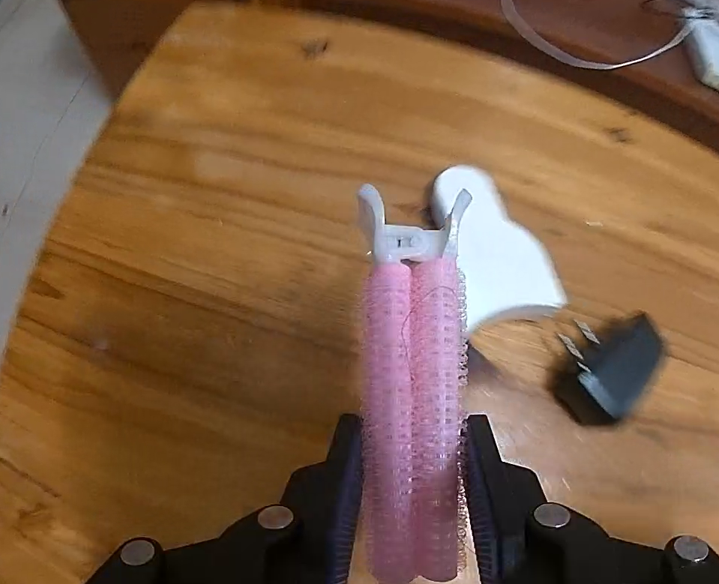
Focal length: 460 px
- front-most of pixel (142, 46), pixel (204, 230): pixel (204, 230)
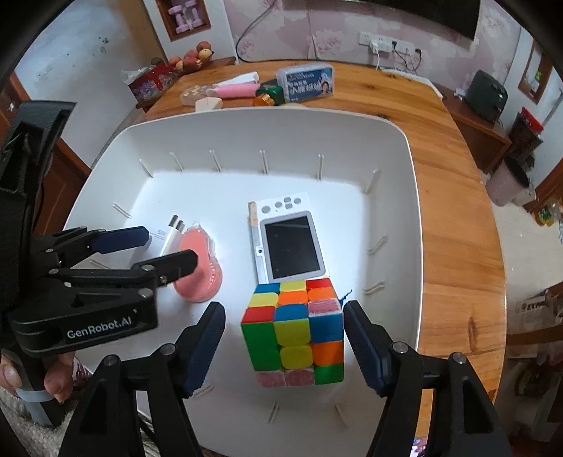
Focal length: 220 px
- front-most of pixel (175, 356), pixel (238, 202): pixel (175, 356)
